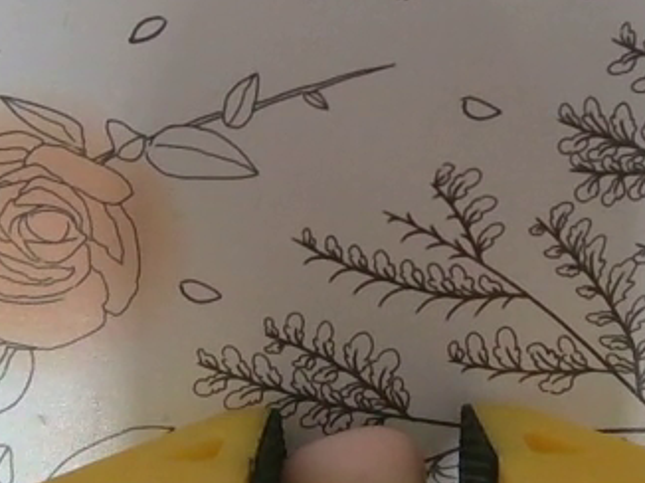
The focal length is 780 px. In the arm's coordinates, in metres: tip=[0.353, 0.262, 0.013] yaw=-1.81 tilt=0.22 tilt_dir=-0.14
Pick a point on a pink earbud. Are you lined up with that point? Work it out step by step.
Pink earbud: pixel (351, 474)
Going straight down, the gripper lands at: (373, 442)
Error right in the image ≈ -0.003 m
Error up in the image ≈ -0.002 m
Image right, in the arm's axes = (cos(yaw), sin(yaw)) = (cos(-1.81), sin(-1.81)) = (-0.237, -0.972)
Image up, in the arm's axes = (-sin(yaw), cos(yaw)) = (0.972, -0.237)
Move = error right × image right + error up × image up = -0.003 × (-0.237, -0.972) + (-0.002) × (0.972, -0.237) = (-0.001, 0.003) m
New position = tip + move = (0.353, 0.262) + (-0.001, 0.003) = (0.352, 0.265) m
Length of the move = √((-0.001)² + 0.003²) = 0.003 m
Lined up (within 0.02 m)? 0.003 < 0.02, so yes
